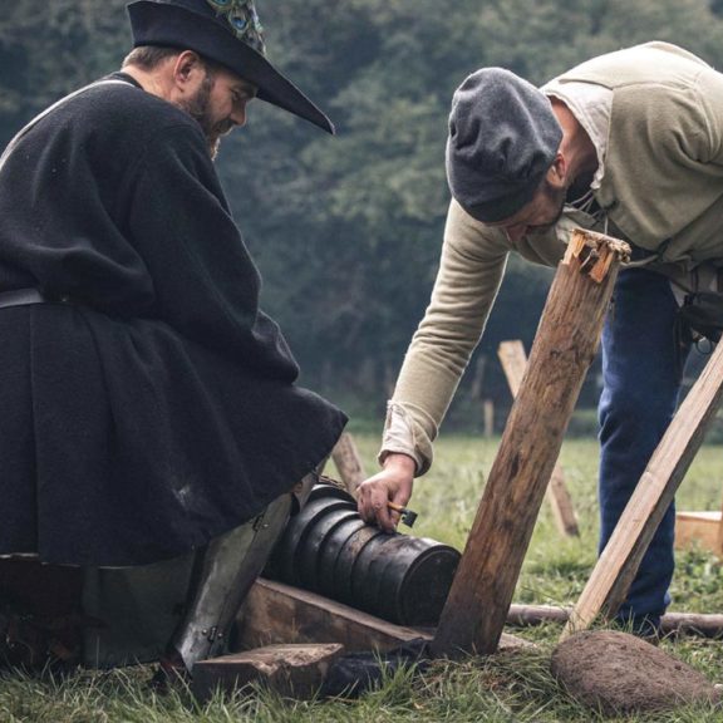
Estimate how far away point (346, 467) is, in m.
5.879
